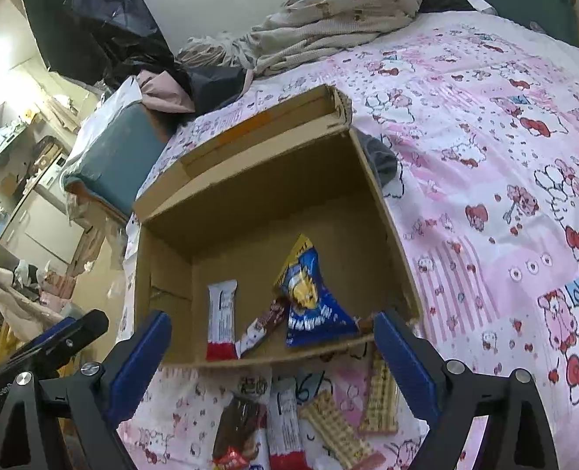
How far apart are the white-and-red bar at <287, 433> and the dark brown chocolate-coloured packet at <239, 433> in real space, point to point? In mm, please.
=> 55 mm.
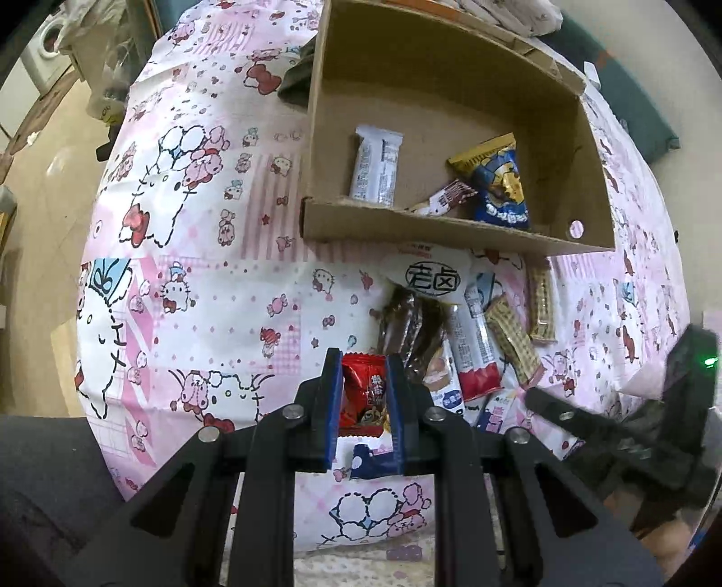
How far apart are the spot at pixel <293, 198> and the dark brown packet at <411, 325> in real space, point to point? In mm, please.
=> 139 mm.
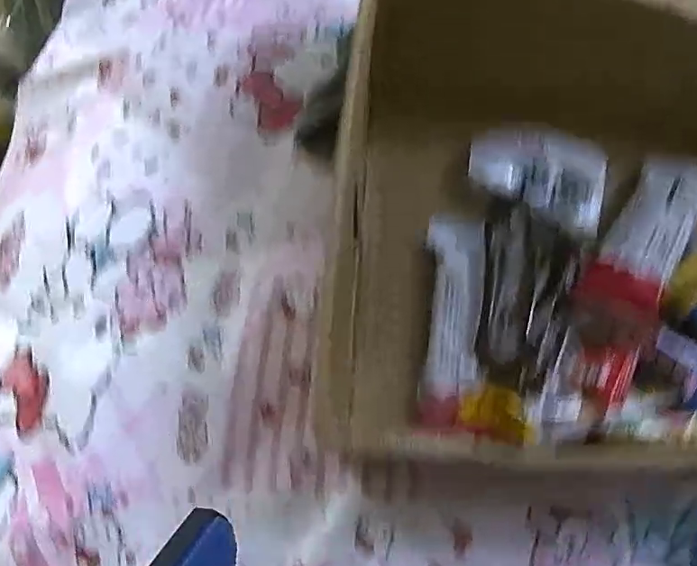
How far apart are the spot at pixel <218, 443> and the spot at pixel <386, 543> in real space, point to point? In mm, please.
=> 79 mm.
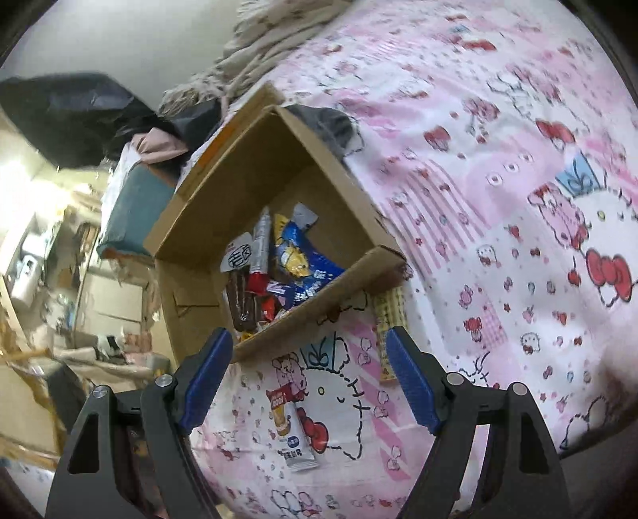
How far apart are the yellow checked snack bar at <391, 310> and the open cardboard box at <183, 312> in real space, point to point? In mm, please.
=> 279 mm.
